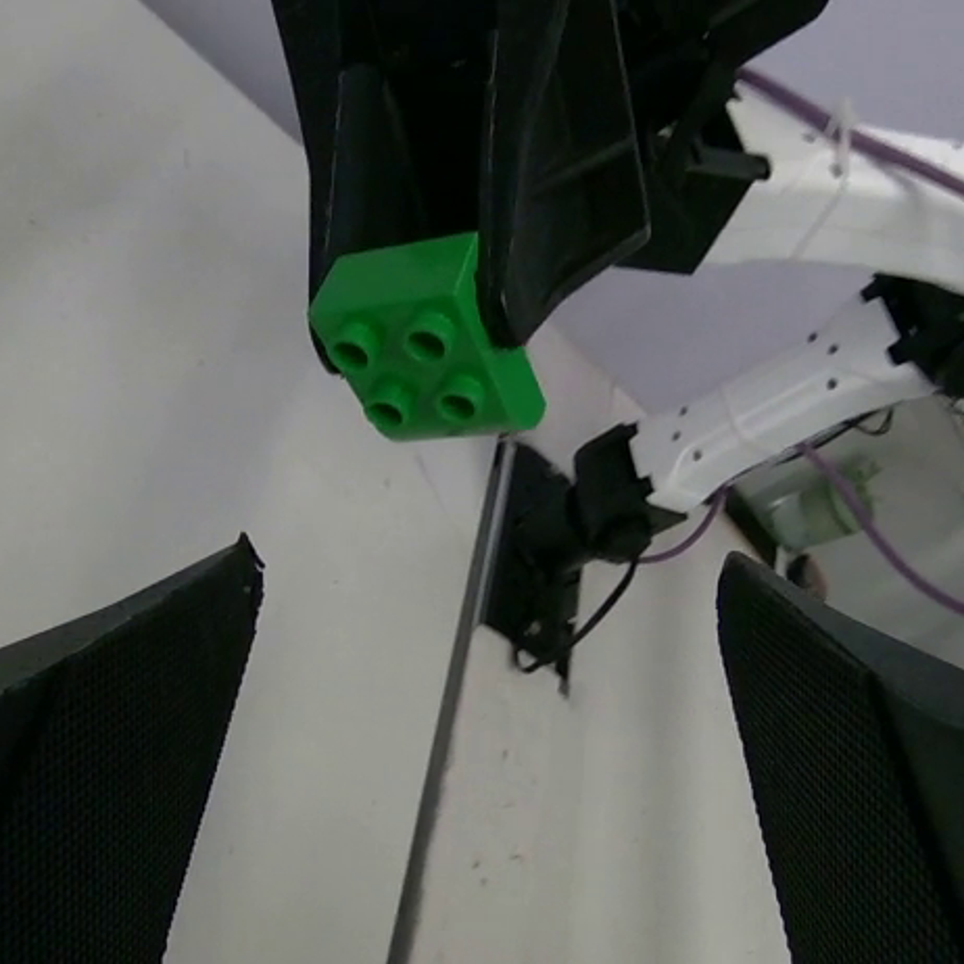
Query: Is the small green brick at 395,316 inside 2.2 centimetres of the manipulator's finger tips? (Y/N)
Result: N.
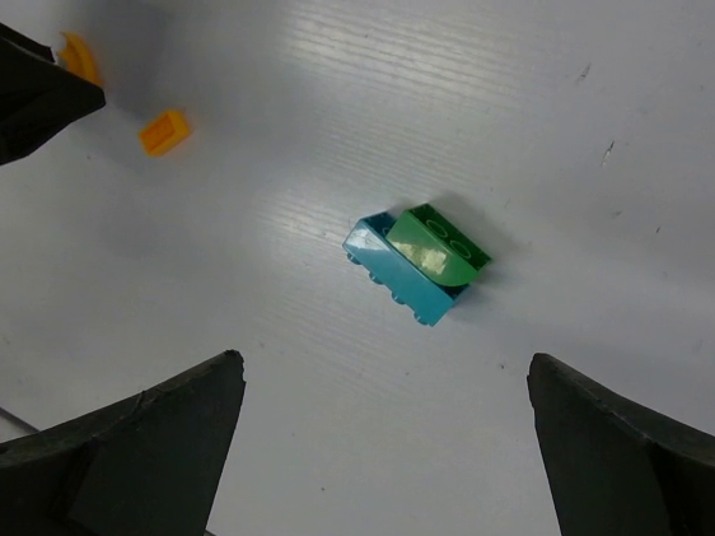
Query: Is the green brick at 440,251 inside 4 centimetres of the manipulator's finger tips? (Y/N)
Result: N.
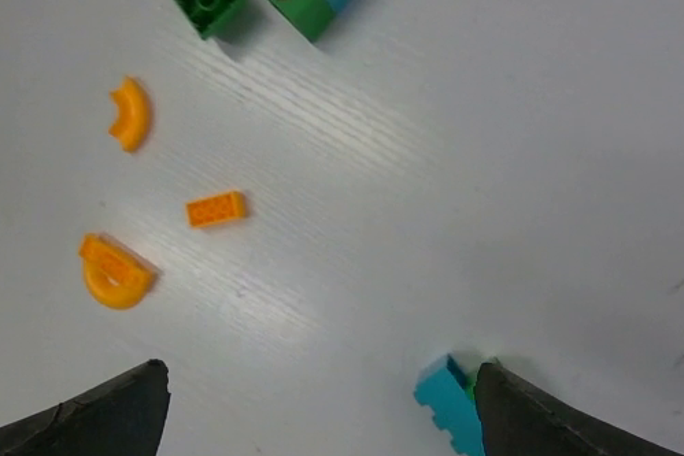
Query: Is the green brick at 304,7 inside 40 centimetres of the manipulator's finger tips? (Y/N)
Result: Y.
